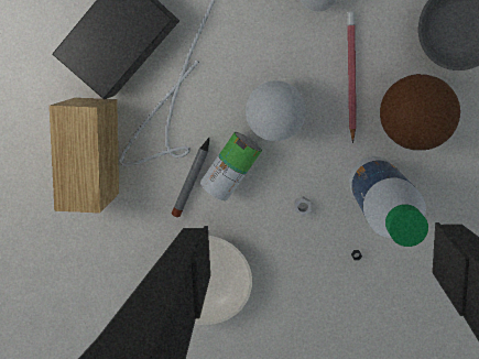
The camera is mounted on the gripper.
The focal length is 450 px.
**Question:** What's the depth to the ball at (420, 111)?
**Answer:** Estimated at 38 cm.

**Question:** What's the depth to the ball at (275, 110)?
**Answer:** Estimated at 39 cm.

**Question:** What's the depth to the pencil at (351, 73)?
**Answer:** Estimated at 44 cm.

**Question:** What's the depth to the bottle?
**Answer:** Estimated at 37 cm.

